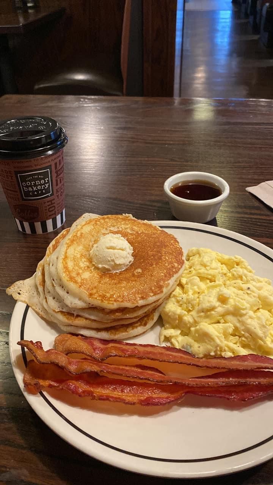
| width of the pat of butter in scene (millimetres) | 40 |
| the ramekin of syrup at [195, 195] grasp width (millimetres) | 73 |
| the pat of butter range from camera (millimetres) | 454 |
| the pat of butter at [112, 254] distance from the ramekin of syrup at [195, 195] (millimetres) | 183 |
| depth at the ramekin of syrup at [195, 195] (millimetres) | 596 |
